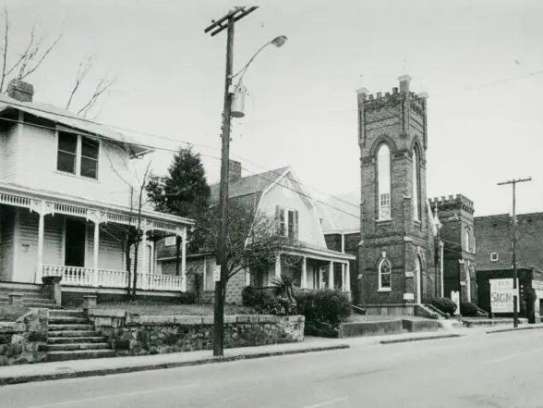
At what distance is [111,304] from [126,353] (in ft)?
15.8

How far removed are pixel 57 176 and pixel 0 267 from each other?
3.88m

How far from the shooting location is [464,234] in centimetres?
4566

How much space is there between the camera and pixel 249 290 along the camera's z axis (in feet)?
83.9

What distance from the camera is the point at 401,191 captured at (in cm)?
3869

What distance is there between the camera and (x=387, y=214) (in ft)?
129

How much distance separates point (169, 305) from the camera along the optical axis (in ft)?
69.0

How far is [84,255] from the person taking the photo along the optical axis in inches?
912

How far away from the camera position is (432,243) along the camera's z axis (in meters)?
41.6

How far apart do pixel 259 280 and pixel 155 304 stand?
10.6 m

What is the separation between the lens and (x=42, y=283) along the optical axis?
65.5 feet

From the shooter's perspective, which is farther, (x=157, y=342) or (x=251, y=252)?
(x=251, y=252)

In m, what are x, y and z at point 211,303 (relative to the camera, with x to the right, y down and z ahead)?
(-2.40, 4.02, 24.33)

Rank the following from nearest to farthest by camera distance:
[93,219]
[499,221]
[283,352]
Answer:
[283,352] → [93,219] → [499,221]

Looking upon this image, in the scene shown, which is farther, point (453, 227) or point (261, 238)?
point (453, 227)

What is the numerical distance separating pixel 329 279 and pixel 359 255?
6.54 metres

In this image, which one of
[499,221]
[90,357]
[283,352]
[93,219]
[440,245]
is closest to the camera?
[90,357]

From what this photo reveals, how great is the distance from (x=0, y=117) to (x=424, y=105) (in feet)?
98.4

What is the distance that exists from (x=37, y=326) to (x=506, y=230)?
195 ft

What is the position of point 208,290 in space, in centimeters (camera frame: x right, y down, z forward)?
(-326, 447, 3114)

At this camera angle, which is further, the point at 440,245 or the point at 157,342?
the point at 440,245

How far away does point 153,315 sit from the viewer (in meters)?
17.0

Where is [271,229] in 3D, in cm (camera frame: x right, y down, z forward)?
(-2, 119, 2792)
